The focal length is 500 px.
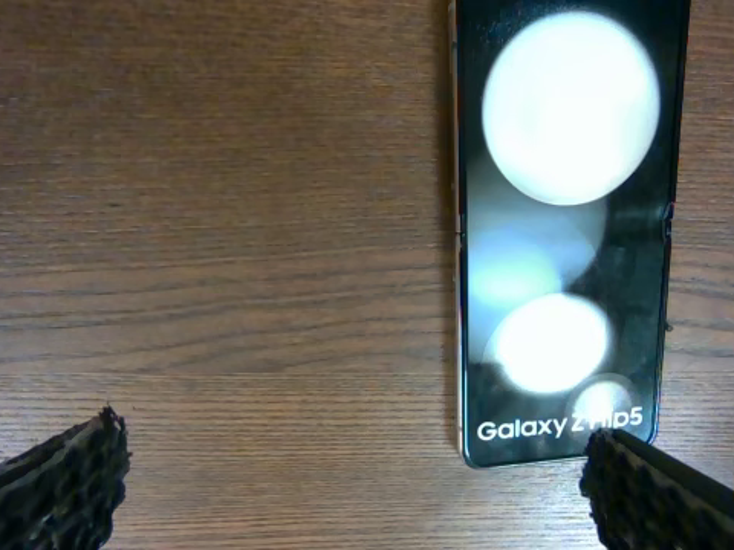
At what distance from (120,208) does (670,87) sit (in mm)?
173

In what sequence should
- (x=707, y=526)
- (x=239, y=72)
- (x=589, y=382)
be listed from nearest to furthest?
(x=707, y=526) → (x=239, y=72) → (x=589, y=382)

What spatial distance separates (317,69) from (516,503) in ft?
0.54

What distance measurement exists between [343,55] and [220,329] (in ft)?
0.30

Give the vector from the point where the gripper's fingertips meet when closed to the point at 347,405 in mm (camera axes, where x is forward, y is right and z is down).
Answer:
(73, -6, 10)

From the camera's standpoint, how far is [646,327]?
6.59 inches

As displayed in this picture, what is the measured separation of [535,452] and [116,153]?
0.17 metres

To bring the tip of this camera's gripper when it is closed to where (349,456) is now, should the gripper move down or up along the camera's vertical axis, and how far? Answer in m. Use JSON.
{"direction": "down", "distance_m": 0.029}

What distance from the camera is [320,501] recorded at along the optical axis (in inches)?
6.86

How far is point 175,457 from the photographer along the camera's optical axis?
166mm

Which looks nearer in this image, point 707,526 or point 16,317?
point 707,526

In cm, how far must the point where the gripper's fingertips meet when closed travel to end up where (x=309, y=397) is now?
7.4

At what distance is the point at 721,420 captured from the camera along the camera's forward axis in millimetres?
185

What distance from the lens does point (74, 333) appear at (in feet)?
0.51

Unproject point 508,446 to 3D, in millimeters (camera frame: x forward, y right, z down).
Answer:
(170, 48, 59)

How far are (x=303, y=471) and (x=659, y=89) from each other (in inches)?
6.67

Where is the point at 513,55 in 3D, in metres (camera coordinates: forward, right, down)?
(0.146, 0.043, -0.065)

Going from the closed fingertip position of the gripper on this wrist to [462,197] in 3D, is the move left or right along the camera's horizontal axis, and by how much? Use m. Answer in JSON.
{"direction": "right", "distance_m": 0.030}

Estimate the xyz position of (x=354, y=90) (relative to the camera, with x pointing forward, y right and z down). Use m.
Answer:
(0.151, -0.004, -0.056)

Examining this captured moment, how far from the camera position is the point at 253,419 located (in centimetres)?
16.6

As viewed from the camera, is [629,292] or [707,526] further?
[629,292]

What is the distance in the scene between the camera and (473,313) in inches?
6.30

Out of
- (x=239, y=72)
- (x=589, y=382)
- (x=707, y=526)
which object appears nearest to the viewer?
(x=707, y=526)

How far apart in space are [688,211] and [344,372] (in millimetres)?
129

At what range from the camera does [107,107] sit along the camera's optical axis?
14.5 centimetres

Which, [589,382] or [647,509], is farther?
[589,382]

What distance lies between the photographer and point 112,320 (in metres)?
0.16
